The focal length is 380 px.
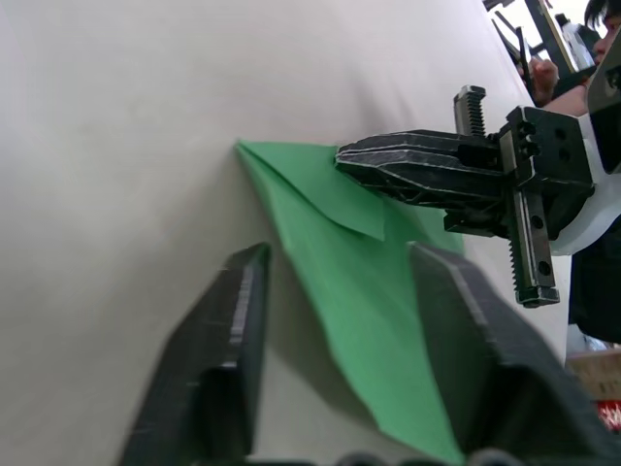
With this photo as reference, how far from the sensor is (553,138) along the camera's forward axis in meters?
0.167

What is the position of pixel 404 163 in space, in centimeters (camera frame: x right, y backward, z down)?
(4.0, -16.4, -2.9)

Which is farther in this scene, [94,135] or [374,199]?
[374,199]

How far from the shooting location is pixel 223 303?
7.0cm

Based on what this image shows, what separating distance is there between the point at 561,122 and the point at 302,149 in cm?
11.9

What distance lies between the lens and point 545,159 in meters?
0.160

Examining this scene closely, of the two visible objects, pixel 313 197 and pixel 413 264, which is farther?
pixel 313 197

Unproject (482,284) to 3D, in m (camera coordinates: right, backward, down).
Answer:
(0.033, -0.073, 0.010)

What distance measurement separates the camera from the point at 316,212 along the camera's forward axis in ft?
0.520

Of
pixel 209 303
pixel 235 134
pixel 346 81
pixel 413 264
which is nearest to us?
pixel 209 303

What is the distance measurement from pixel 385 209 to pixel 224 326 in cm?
13.9

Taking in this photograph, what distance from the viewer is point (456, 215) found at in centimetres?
18.3

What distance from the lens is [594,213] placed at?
16.2 cm

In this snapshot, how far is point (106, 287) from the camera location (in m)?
0.102

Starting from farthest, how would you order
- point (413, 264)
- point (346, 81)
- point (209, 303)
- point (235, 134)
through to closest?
point (346, 81) > point (235, 134) > point (413, 264) > point (209, 303)

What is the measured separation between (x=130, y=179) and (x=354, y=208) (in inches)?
3.64

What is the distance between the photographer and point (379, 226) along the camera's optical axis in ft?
0.586

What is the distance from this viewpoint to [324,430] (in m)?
0.130

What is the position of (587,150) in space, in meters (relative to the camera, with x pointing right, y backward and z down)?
(0.122, -0.166, -0.036)

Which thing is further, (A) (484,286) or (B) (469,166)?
(B) (469,166)

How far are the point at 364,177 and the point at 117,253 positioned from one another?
0.345ft

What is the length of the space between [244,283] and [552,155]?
0.500ft

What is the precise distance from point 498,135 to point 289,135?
9.9cm
